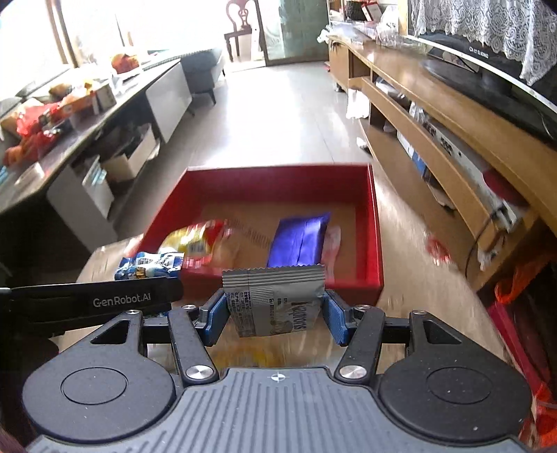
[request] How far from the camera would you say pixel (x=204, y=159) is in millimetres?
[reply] Around 1049 millimetres.
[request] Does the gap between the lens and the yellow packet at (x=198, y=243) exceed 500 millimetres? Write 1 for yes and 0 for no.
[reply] 0
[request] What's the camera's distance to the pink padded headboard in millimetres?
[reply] I don't see any pink padded headboard in this image.
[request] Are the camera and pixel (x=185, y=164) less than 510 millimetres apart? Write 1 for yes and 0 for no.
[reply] 0
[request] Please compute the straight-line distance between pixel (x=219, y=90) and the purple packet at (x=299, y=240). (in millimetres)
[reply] Around 1900 millimetres.
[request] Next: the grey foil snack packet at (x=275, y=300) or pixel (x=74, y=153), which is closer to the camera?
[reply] The grey foil snack packet at (x=275, y=300).
